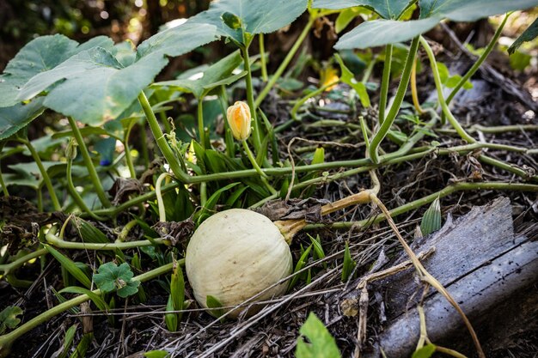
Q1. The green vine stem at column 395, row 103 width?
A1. approx. 13 mm

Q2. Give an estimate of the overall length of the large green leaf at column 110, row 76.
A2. approx. 289 mm

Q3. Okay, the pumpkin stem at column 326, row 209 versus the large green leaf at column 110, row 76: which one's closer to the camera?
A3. the large green leaf

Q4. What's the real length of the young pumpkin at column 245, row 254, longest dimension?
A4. approx. 308 mm

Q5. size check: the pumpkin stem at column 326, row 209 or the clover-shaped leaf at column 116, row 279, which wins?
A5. the pumpkin stem

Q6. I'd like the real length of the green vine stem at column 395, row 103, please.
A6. approx. 207 mm

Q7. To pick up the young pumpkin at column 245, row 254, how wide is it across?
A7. approx. 151 mm

